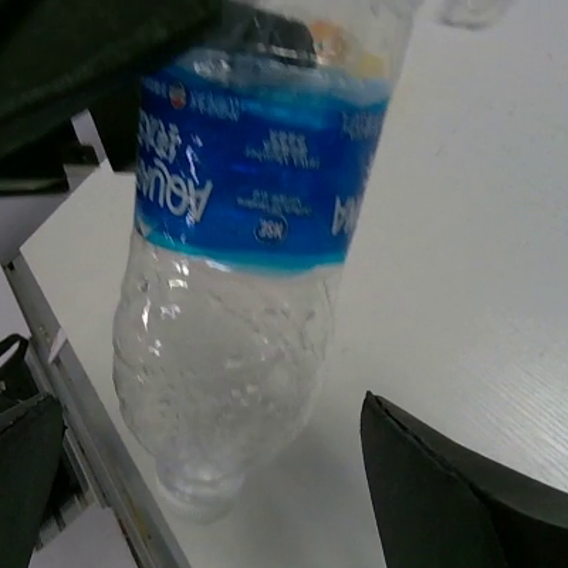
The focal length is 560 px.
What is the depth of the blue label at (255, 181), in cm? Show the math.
Real size ≈ 4.1 cm
Endpoints: (248, 266), (265, 85)
Apparent size = √((265 - 248)² + (266 - 85)²) = 182 px
Distance from the camera = focal length × real size / apparent size = 560 × 4.1 / 182 = 12.6 cm
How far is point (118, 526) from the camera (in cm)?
47.9
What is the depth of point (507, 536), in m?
0.07
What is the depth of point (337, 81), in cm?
11.8
